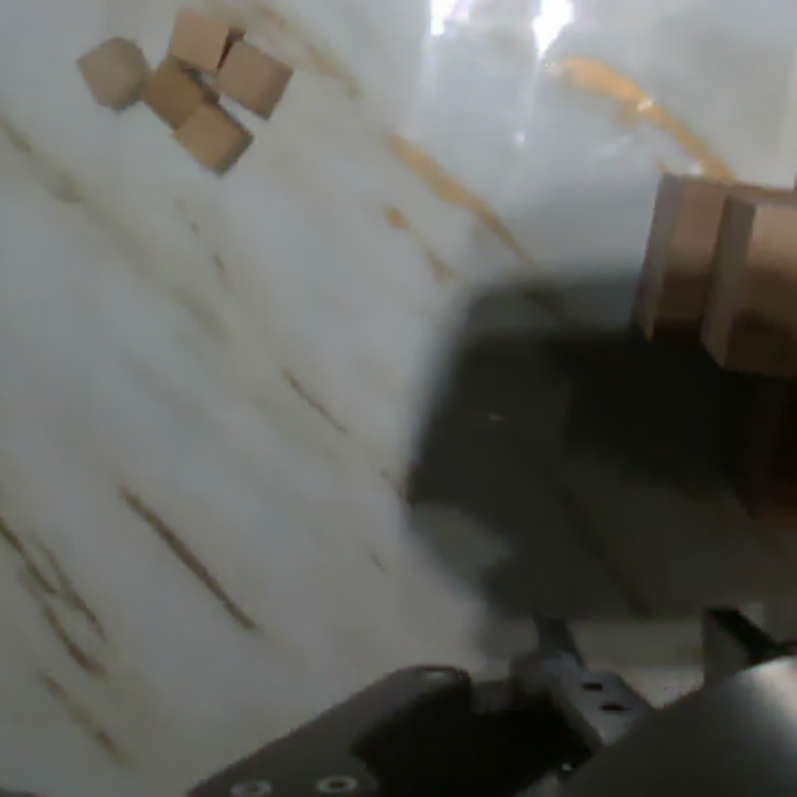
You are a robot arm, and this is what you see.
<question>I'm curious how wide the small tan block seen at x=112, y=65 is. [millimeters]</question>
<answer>Approx. 24 millimeters</answer>
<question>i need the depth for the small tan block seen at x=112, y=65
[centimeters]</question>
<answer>Approx. 38.4 centimeters</answer>
